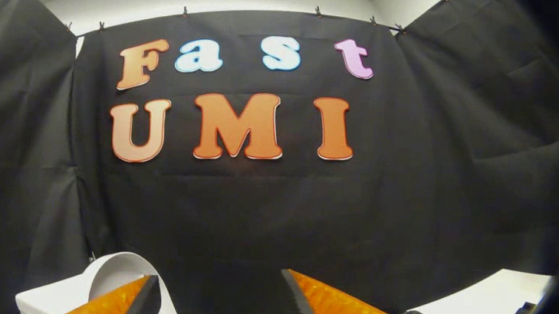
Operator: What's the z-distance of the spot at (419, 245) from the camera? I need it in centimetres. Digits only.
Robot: 105.0
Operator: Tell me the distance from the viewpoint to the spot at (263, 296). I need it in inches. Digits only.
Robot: 37.0
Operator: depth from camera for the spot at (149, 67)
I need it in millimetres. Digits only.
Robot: 1145
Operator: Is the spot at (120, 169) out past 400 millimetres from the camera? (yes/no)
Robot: yes
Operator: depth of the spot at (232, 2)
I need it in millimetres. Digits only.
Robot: 1389
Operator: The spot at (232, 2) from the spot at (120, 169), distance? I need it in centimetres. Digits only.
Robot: 142.5
